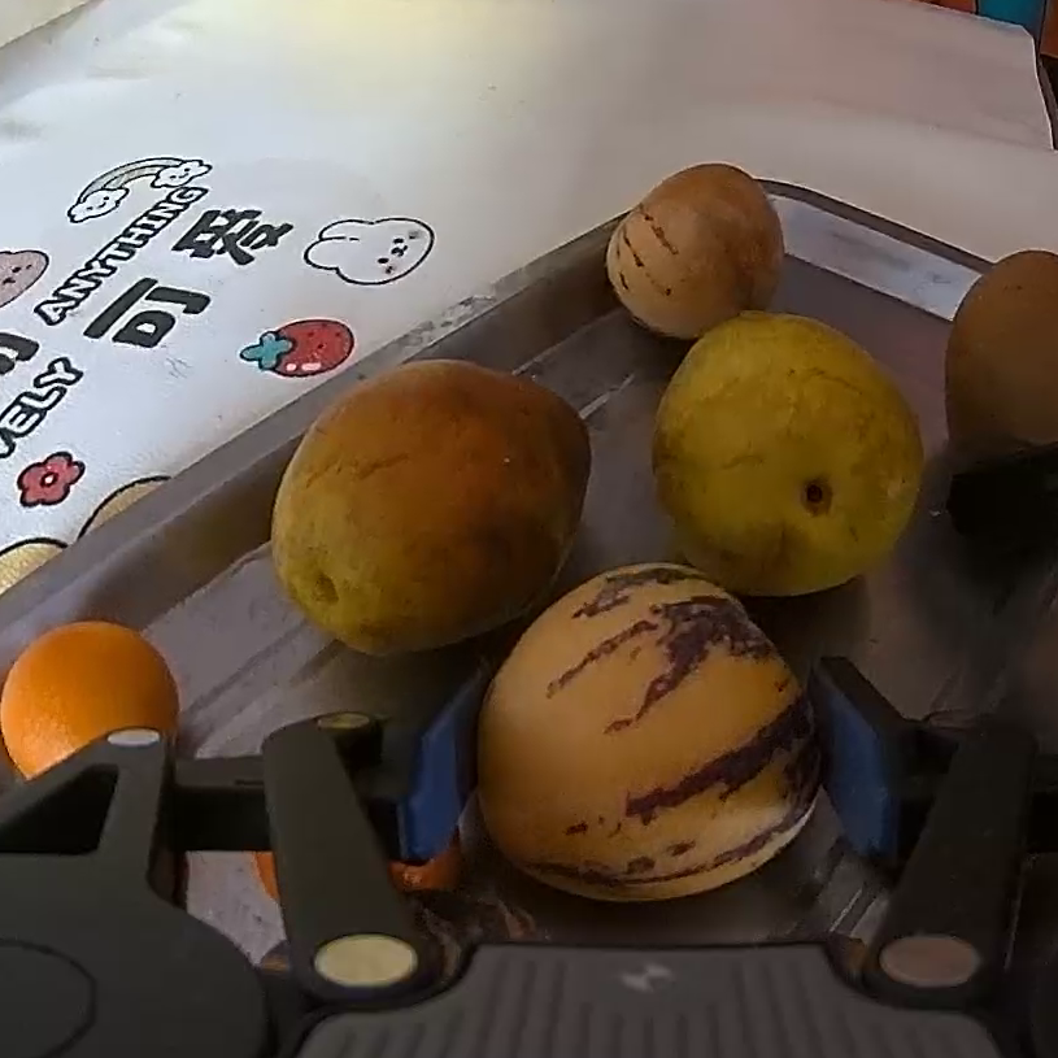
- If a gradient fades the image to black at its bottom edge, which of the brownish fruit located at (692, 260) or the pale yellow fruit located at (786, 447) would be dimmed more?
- the pale yellow fruit
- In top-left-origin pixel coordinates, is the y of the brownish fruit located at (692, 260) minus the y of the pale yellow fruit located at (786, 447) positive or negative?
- negative
